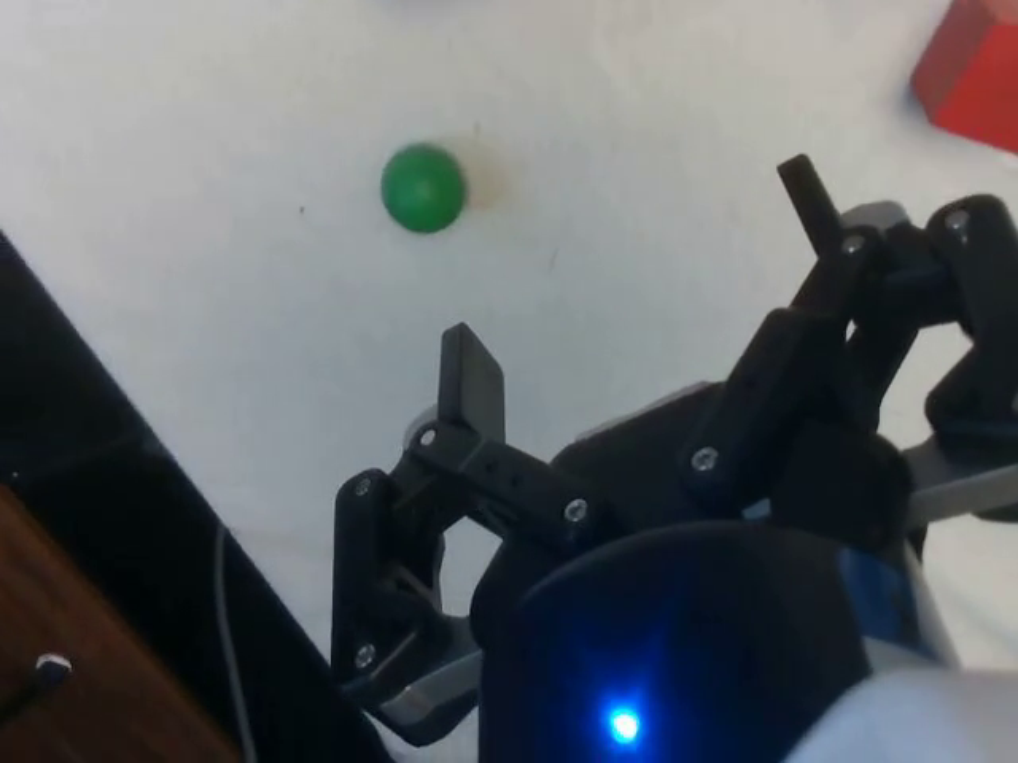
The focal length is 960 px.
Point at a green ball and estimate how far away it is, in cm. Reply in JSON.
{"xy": [422, 178], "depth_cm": 47.1}
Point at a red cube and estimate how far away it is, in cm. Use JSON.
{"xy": [966, 72], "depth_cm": 39.5}
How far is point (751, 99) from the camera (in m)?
0.461
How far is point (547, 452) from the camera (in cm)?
63.2
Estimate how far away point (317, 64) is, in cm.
47.7
